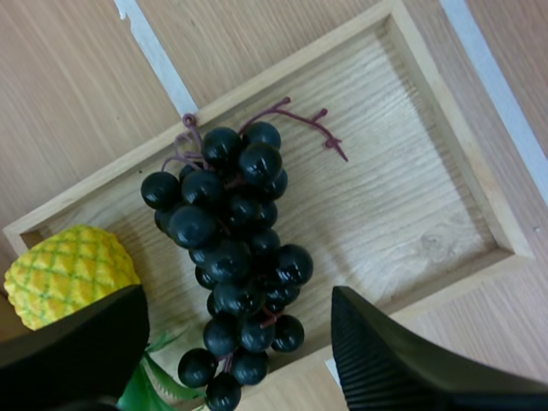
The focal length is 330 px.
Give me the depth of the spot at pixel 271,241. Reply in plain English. It's 16.6 centimeters away.
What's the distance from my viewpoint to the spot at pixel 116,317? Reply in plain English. The depth is 9.6 centimeters.
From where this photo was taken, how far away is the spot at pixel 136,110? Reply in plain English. I'd estimate 20.9 centimeters.
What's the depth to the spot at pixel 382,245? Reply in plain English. The depth is 19.8 centimeters.
